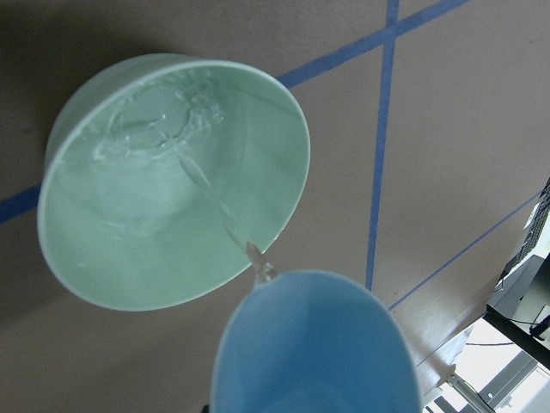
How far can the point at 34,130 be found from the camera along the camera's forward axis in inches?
6.12

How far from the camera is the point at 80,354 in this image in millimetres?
238

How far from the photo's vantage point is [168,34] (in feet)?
0.541

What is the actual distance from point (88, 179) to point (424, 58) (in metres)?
0.229

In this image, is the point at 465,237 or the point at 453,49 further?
the point at 465,237

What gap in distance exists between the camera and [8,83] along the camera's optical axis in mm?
142

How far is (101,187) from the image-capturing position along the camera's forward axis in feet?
0.594

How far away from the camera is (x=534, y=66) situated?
0.380 meters

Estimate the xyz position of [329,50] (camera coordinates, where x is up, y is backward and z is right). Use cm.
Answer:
(8.6, -22.1, 3.0)

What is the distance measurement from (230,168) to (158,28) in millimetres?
77

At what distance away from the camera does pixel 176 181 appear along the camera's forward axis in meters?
0.203

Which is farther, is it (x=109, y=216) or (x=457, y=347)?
(x=457, y=347)

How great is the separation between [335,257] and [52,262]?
0.259 metres

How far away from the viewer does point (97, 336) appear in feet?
0.782

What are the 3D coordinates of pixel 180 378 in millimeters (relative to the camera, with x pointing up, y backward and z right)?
(-140, -320, -76)

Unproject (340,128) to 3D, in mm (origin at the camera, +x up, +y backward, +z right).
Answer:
(51, -263, 44)

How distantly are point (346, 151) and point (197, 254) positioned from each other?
13.3 cm

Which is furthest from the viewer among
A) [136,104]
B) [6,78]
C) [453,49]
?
[453,49]

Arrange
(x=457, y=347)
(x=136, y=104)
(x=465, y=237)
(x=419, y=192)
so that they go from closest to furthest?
(x=136, y=104) < (x=419, y=192) < (x=465, y=237) < (x=457, y=347)

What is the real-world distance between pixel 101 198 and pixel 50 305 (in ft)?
0.229

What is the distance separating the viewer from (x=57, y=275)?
0.141m

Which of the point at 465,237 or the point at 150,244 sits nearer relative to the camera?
the point at 150,244

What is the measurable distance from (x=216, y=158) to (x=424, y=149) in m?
0.213
